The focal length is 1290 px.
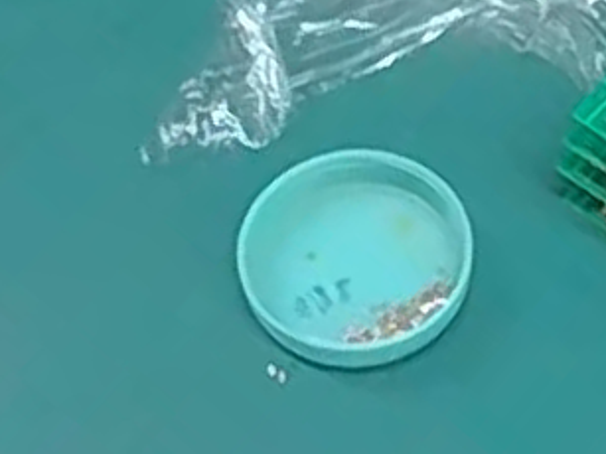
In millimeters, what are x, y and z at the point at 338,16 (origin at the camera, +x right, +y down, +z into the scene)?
(12, -68, 420)

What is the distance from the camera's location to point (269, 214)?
377 mm

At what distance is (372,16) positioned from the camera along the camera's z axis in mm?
418

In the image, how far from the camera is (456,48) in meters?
0.411

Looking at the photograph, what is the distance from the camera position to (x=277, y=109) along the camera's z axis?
1.325 ft

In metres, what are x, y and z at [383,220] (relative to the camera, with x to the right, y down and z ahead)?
(0.024, -0.002, 0.378)

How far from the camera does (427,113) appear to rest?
40.1cm

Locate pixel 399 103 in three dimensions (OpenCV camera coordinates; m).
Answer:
(0.030, -0.039, 0.404)

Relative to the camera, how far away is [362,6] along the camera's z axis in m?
0.419

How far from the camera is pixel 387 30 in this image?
0.415m

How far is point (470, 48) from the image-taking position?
0.410 m

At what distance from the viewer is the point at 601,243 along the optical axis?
36.8 centimetres
